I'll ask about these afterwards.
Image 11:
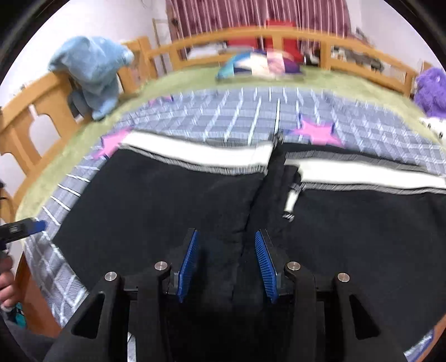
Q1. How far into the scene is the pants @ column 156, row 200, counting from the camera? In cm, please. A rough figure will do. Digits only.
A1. 19

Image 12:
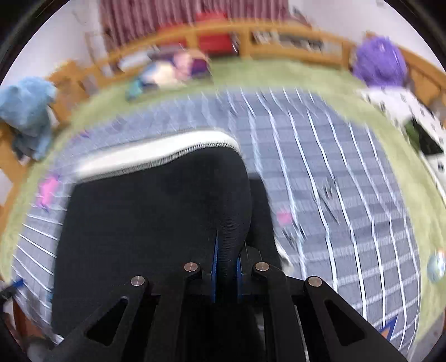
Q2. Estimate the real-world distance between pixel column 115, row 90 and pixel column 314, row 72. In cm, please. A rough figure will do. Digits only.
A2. 108

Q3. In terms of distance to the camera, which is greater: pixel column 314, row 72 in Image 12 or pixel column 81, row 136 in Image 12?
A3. pixel column 314, row 72 in Image 12

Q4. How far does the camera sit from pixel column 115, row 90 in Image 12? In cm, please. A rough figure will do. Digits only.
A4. 71

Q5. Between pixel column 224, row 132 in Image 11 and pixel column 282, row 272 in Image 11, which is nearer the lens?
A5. pixel column 282, row 272 in Image 11

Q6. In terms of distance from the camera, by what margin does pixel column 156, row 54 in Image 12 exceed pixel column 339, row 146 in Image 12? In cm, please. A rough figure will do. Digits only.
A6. 101

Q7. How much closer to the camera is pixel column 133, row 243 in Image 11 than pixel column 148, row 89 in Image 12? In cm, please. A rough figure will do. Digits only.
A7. 38

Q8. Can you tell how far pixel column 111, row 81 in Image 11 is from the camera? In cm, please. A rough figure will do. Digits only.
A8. 59

